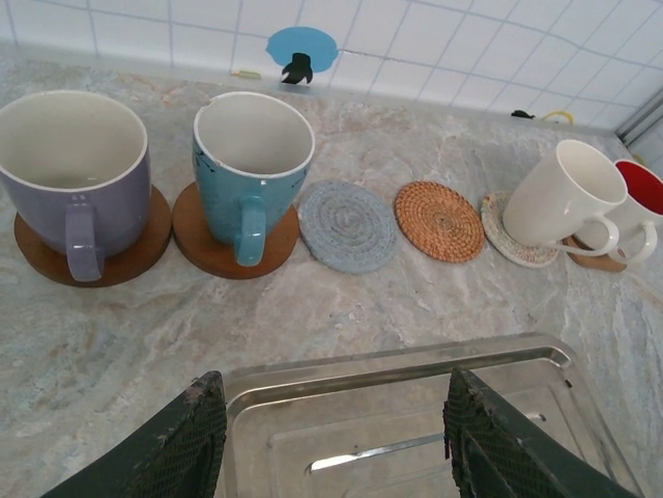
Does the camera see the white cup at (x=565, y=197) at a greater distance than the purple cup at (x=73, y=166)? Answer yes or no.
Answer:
yes
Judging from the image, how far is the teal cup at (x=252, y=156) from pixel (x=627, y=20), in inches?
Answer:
It comes to 22.9 in.
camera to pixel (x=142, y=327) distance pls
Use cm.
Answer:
It's about 29.5 cm away.
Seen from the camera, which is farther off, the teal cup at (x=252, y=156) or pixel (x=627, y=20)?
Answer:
pixel (x=627, y=20)
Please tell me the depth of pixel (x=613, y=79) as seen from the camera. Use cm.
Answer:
Close to 64.5 cm.
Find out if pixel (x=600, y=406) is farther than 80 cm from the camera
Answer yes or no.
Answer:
no
